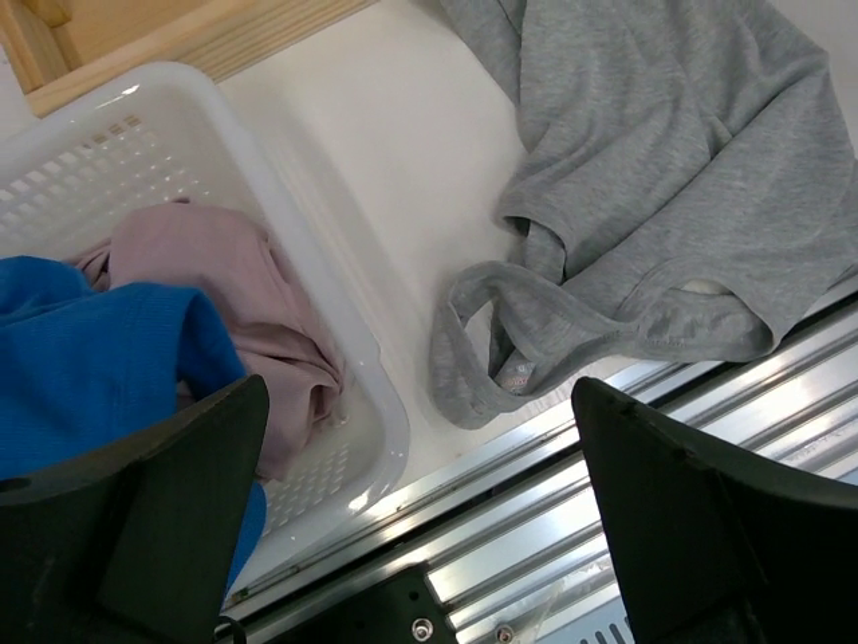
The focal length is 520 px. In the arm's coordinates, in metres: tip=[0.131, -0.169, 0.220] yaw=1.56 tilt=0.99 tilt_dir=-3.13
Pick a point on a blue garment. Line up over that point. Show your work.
Blue garment: pixel (94, 362)
Going straight down, the gripper lands at: (436, 393)
Gap right in the image ≈ -0.139 m
Gap up in the image ≈ 0.010 m
Image right, in the arm's axes = (cos(yaw), sin(yaw)) = (cos(1.56), sin(1.56)) = (0.011, 1.000)
Image up, in the arm's axes = (-sin(yaw), cos(yaw)) = (-1.000, 0.011)
Move = gap right * image right + gap up * image up = -0.139 * (0.011, 1.000) + 0.010 * (-1.000, 0.011) = (-0.012, -0.139) m
New position = tip + move = (0.131, -0.169) + (-0.012, -0.139) = (0.119, -0.308) m
Length of the move = sqrt((-0.012)^2 + (-0.139)^2) = 0.140 m
Lined up to begin with (within 0.02 m)? 0.140 >= 0.02, so no
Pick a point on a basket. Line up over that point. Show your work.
Basket: pixel (156, 137)
Going straight down, the gripper lands at: (436, 393)
Gap right in the image ≈ -0.169 m
Gap up in the image ≈ 0.150 m
Image right, in the arm's axes = (cos(yaw), sin(yaw)) = (cos(1.56), sin(1.56)) = (0.011, 1.000)
Image up, in the arm's axes = (-sin(yaw), cos(yaw)) = (-1.000, 0.011)
Move = gap right * image right + gap up * image up = -0.169 * (0.011, 1.000) + 0.150 * (-1.000, 0.011) = (-0.152, -0.167) m
New position = tip + move = (0.131, -0.169) + (-0.152, -0.167) = (-0.021, -0.336) m
Length of the move = sqrt((-0.152)^2 + (-0.167)^2) = 0.226 m
Lined up to begin with (within 0.02 m)? 0.226 >= 0.02, so no
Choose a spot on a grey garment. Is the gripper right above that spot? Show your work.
Grey garment: pixel (684, 128)
Going straight down, the gripper lands at: (436, 393)
Gap right in the image ≈ 0.163 m
Gap up in the image ≈ 0.178 m
Image right, in the arm's axes = (cos(yaw), sin(yaw)) = (cos(1.56), sin(1.56)) = (0.011, 1.000)
Image up, in the arm's axes = (-sin(yaw), cos(yaw)) = (-1.000, 0.011)
Move = gap right * image right + gap up * image up = 0.163 * (0.011, 1.000) + 0.178 * (-1.000, 0.011) = (-0.176, 0.165) m
New position = tip + move = (0.131, -0.169) + (-0.176, 0.165) = (-0.045, -0.004) m
Length of the move = sqrt((-0.176)^2 + 0.165^2) = 0.241 m
Lined up (within 0.02 m)? 0.241 >= 0.02, so no
